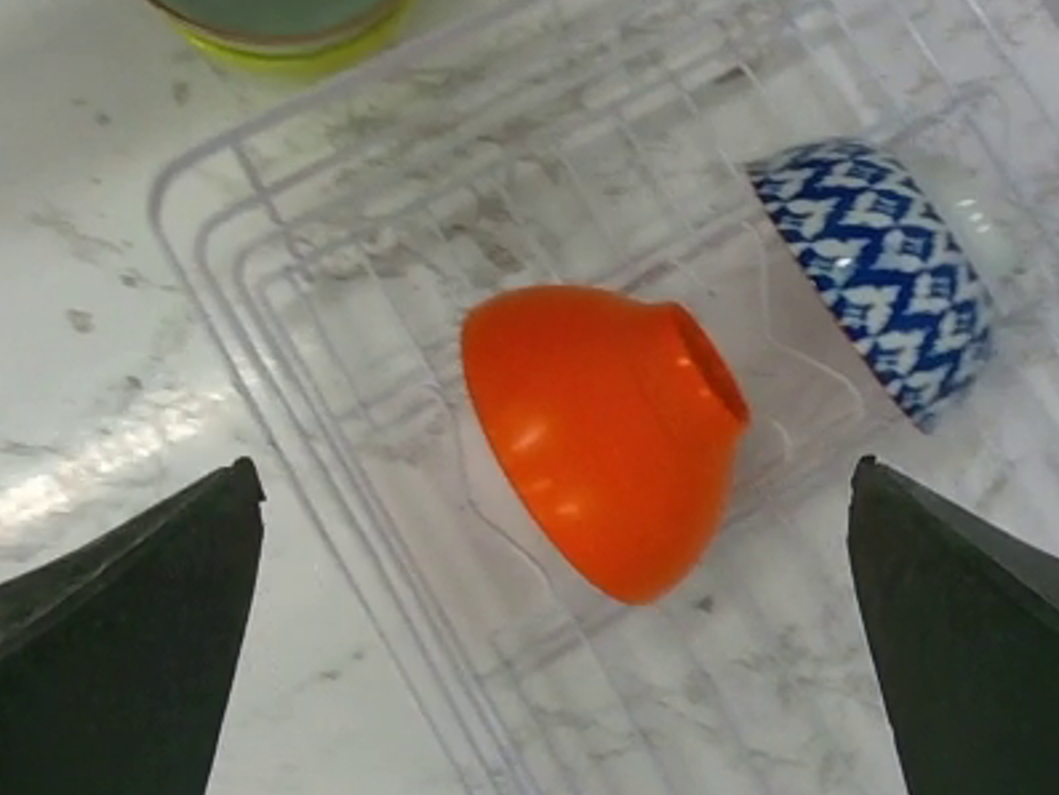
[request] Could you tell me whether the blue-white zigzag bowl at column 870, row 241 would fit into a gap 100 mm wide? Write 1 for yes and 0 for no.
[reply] 1
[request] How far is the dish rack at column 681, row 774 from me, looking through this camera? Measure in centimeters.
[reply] It's 40.0 cm away.
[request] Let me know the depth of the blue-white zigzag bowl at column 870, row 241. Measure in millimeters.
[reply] That's 323 mm.
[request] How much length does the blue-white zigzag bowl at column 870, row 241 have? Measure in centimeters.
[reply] 9.6 cm or so.
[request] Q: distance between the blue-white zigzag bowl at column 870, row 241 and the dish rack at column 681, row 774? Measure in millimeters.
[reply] Around 217 mm.
